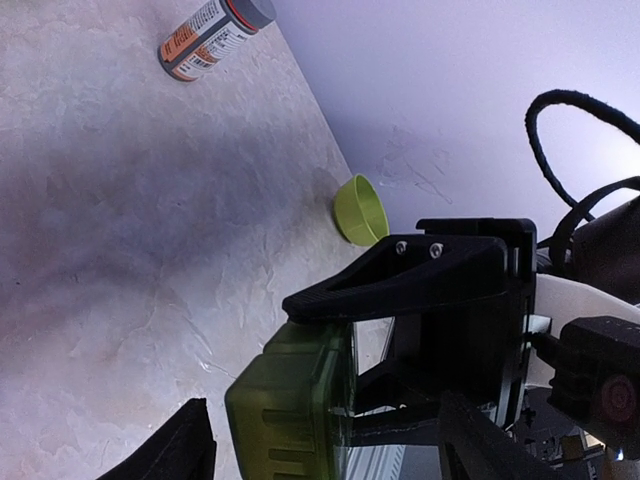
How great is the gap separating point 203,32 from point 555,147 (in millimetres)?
647

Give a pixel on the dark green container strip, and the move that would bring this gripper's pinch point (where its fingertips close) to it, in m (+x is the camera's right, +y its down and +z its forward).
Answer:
[292,408], offset (-0.008, -0.014, -0.023)

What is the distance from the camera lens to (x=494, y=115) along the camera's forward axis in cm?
59.8

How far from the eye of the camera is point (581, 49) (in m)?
0.481

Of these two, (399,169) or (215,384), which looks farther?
(399,169)

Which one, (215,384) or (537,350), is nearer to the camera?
(537,350)

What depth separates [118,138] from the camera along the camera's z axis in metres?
0.222

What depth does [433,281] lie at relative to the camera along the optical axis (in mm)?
114

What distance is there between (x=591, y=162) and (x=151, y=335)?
77.3 centimetres

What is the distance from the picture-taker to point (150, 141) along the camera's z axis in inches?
9.85

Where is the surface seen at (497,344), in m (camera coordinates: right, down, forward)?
(0.072, 0.043, 0.129)

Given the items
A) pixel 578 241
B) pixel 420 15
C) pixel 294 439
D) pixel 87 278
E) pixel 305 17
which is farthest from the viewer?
pixel 305 17

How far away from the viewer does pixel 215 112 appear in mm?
339

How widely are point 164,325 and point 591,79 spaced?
30.81 inches

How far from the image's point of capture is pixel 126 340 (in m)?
0.185

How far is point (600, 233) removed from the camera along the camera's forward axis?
0.474 ft

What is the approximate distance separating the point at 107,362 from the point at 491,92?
0.705m

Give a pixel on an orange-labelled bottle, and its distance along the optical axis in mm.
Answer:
[215,27], 254 mm

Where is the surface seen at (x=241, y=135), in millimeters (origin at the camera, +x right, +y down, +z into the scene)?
(-88, -115, 370)
